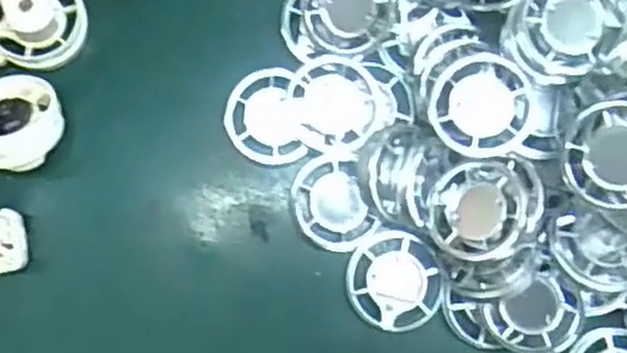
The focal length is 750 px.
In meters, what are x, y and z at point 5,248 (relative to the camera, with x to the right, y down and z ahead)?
(-0.122, 0.028, 0.295)

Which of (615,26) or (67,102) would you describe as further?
(67,102)

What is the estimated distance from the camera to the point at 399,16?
12.10 inches

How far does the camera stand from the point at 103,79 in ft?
1.044

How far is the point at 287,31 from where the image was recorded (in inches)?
12.33

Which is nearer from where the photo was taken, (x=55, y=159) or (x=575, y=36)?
(x=575, y=36)

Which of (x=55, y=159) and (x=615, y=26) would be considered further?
(x=55, y=159)

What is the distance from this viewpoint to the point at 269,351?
1.008 ft

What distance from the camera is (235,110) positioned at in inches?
12.12

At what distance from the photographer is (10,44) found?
311mm

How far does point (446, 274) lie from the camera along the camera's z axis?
1.005 ft

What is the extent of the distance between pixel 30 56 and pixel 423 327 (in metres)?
0.197

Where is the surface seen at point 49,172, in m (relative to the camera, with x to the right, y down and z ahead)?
(-0.111, -0.002, 0.313)

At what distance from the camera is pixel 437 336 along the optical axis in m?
0.314

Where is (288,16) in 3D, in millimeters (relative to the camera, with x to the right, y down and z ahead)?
(-10, -66, 312)

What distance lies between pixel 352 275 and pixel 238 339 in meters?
0.054

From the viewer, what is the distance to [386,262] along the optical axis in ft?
1.008

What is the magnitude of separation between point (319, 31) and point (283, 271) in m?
0.100

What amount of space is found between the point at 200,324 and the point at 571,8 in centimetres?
19.0

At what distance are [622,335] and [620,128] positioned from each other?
0.091 meters

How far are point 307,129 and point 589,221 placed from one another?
11.6 centimetres
